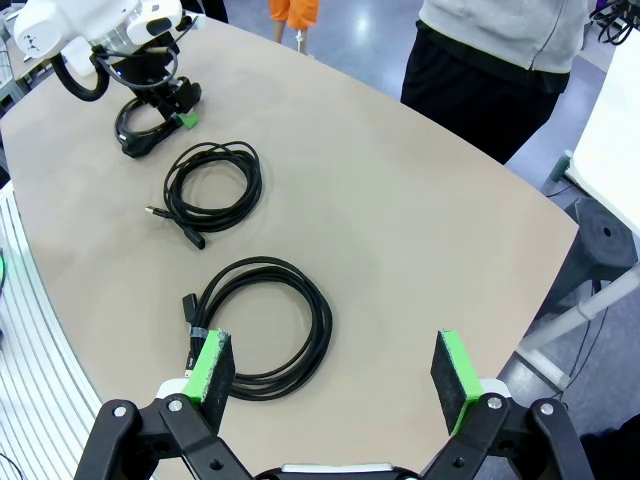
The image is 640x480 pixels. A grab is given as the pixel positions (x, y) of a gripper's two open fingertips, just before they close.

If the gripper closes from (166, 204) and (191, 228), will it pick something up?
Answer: No

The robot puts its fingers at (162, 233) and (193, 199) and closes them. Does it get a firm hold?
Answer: Yes

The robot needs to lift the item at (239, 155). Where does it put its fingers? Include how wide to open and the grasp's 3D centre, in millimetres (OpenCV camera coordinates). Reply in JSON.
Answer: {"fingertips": [[145, 224], [190, 199]], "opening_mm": 71, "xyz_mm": [-208, -52, 461]}

